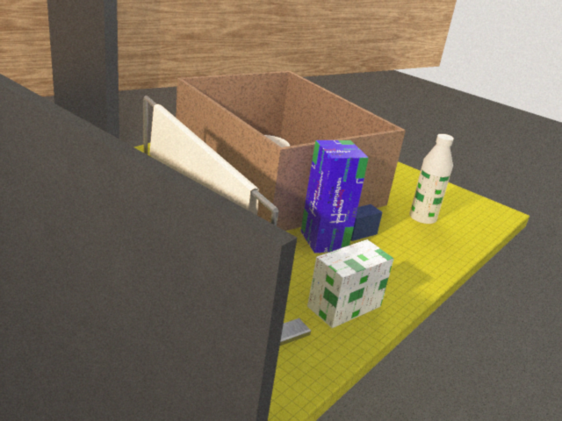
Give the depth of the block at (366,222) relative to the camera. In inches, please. 41.1in
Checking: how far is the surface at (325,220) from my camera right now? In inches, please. 38.0in
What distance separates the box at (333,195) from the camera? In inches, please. 37.2in
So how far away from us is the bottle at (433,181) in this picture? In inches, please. 43.3in
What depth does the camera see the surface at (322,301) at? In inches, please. 32.6in
